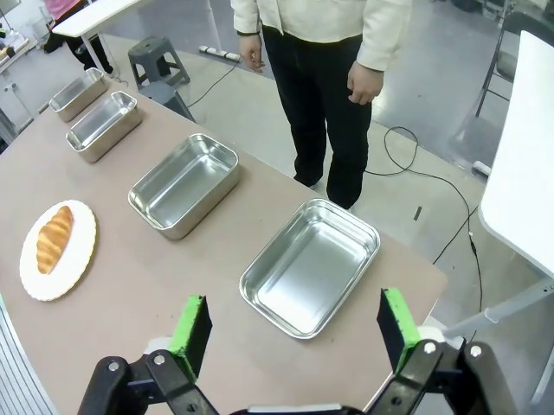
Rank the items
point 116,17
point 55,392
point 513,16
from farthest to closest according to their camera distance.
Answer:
point 513,16, point 116,17, point 55,392

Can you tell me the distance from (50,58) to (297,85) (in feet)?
13.08

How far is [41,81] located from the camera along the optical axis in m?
2.62

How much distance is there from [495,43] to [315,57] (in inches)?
110.79

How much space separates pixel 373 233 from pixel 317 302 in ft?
0.41

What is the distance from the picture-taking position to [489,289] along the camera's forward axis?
119.7cm

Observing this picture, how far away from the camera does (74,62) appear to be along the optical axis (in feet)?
8.90

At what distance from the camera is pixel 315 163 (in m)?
1.43

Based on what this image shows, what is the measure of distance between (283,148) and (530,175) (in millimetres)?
1426

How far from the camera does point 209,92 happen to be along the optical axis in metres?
2.19

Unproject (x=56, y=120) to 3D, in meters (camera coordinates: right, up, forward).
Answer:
(-0.688, 0.290, 0.772)

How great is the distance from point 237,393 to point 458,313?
1.19 metres

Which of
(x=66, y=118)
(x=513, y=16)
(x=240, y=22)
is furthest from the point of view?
(x=513, y=16)

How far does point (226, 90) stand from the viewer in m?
2.17

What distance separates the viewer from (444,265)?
4.270 feet

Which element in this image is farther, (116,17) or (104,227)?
(116,17)

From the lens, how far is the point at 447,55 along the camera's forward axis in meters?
2.12

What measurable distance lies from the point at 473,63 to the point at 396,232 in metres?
1.84

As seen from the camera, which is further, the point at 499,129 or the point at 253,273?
the point at 499,129

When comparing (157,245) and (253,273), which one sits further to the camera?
(157,245)

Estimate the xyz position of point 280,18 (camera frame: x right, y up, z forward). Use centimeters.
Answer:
(0.8, 50.4, 70.0)

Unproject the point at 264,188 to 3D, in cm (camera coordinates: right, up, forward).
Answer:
(-2.3, 4.3, 54.3)

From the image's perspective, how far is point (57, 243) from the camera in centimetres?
50.2
